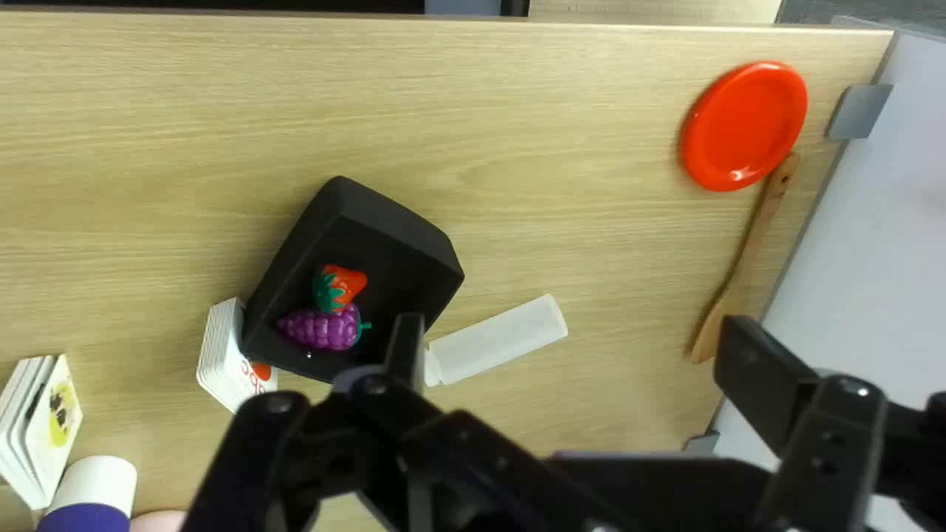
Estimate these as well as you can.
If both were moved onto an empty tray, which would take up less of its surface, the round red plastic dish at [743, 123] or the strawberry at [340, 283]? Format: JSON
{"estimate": "the strawberry"}
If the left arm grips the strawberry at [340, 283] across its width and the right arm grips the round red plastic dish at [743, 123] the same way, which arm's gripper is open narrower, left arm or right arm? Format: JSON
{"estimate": "left arm"}
